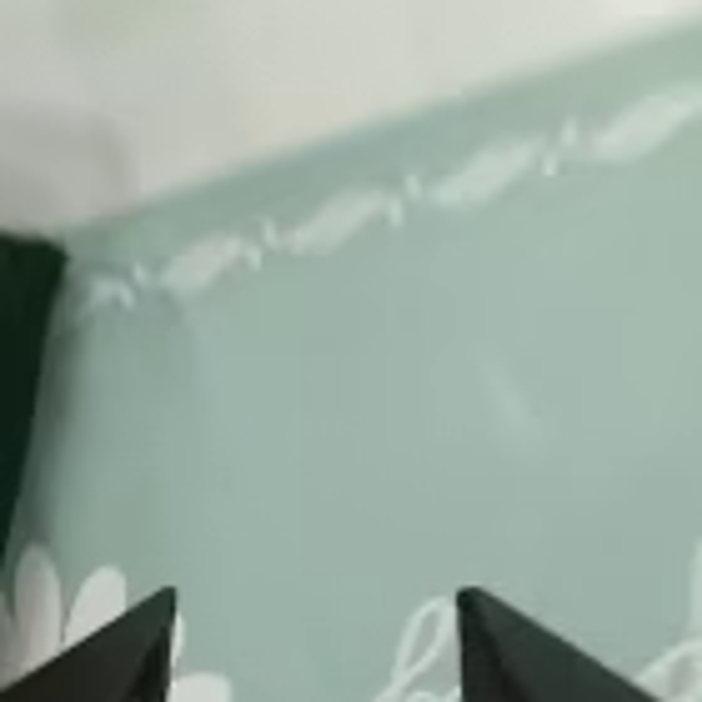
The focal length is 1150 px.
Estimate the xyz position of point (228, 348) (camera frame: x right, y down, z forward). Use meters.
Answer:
(-0.031, -0.001, 0.288)

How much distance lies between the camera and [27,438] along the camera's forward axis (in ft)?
1.056

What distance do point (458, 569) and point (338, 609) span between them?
0.034m

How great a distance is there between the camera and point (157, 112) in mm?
283

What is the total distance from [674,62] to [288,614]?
0.530ft

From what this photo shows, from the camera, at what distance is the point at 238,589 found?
0.300 meters

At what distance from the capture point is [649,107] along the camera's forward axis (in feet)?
0.822

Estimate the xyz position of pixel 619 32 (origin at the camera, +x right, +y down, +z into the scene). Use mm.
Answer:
(57, -68, 251)

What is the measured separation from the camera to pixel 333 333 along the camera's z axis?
0.279 meters

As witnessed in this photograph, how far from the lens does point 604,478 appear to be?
26.5 cm

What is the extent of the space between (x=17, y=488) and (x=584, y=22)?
7.73 inches

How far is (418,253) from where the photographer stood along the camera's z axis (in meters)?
0.269

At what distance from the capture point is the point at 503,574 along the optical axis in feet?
0.906

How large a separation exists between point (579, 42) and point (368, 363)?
0.283ft

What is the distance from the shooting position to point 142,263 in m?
0.291

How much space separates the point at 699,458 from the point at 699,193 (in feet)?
0.191

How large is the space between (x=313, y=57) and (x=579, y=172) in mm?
67

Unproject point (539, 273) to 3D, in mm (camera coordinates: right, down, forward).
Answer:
(42, -17, 262)
